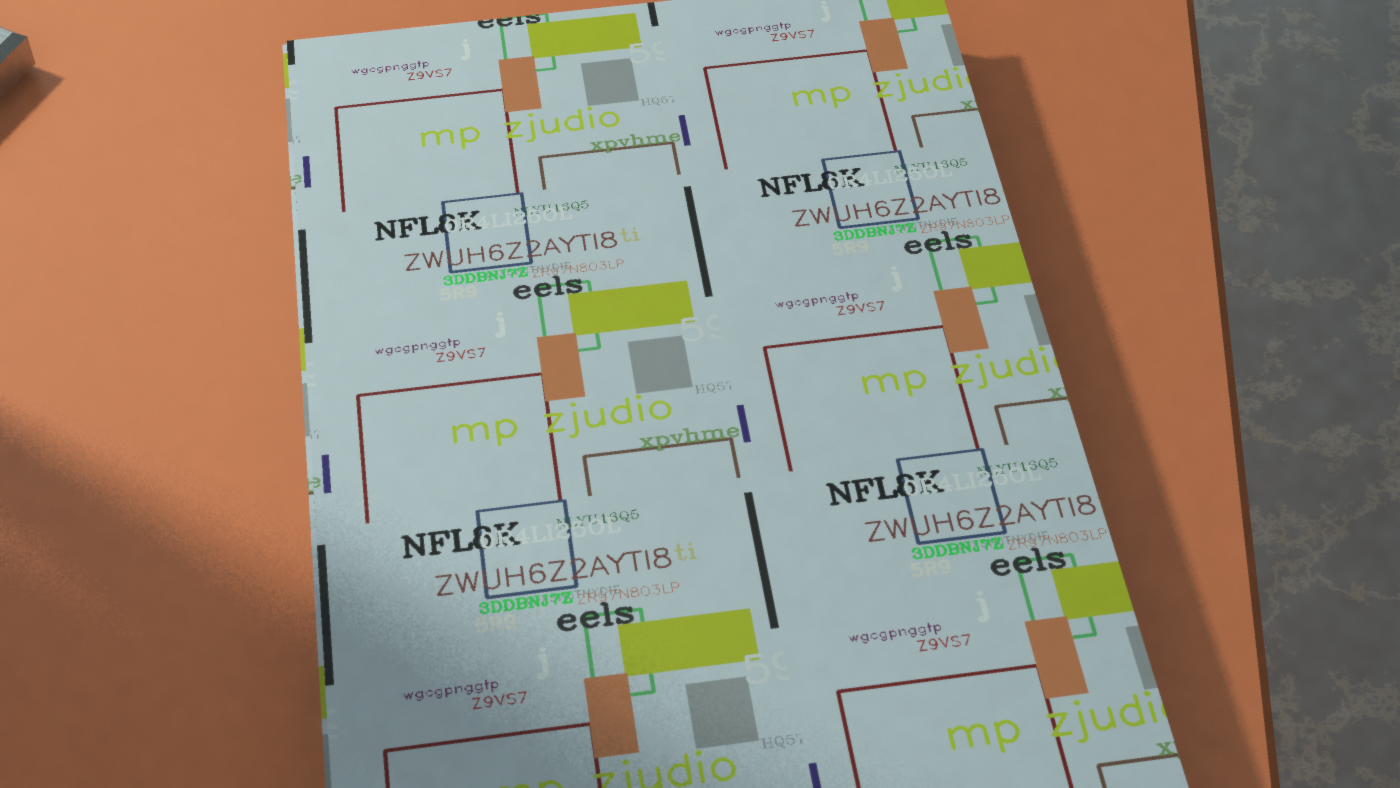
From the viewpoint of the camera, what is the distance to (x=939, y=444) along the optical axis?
0.44m

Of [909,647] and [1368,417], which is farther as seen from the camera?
[1368,417]

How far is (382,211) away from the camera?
480mm

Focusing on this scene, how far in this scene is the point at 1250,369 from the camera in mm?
1277

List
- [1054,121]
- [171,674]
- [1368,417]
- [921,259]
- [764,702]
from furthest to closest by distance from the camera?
[1368,417] → [1054,121] → [921,259] → [171,674] → [764,702]

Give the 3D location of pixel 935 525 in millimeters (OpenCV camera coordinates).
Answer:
(42, 23, 431)

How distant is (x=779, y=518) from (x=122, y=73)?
0.20 metres

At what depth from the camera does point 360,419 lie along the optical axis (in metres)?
0.45

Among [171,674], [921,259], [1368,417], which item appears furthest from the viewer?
[1368,417]

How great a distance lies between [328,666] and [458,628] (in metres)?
0.02

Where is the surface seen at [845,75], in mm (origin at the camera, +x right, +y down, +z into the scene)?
(30, -66, 503)

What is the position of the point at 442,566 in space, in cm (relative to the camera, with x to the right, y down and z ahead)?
(-4.5, 3.0, 42.6)

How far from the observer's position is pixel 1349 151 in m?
1.38

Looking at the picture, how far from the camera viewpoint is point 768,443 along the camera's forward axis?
17.43 inches

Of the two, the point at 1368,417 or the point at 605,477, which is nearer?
the point at 605,477

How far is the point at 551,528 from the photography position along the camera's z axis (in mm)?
431

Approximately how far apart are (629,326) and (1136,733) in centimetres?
12.4

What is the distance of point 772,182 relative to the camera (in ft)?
1.59

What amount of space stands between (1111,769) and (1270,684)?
786mm

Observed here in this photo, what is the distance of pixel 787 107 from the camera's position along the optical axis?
1.630 ft

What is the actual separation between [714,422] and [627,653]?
52 mm

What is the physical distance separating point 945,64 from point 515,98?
0.09 meters
